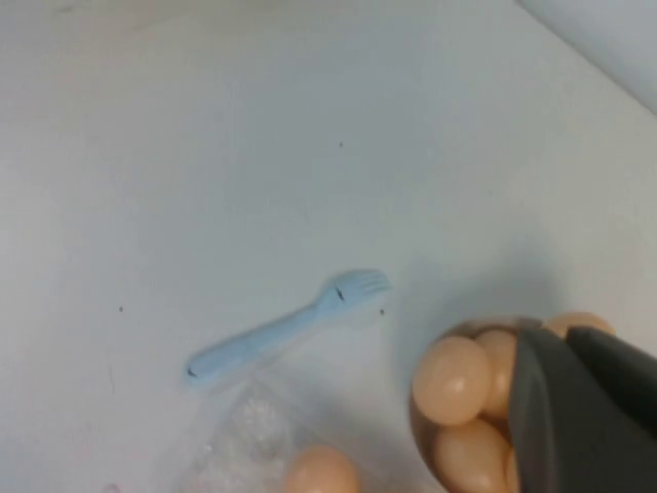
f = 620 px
**Question:** which of point column 586, row 178 and point column 584, row 389 does the camera see from farther away
**Answer:** point column 586, row 178

**Question:** Report the point-to-point distance between point column 28, row 84 and point column 569, row 143. I need it in cm. Roughly is fine. Leave out the unit.
**Answer:** 51

**Question:** Let me know the depth of point column 143, row 197. I need it in cm. Roughly is fine. Leave out the unit.
**Answer:** 53

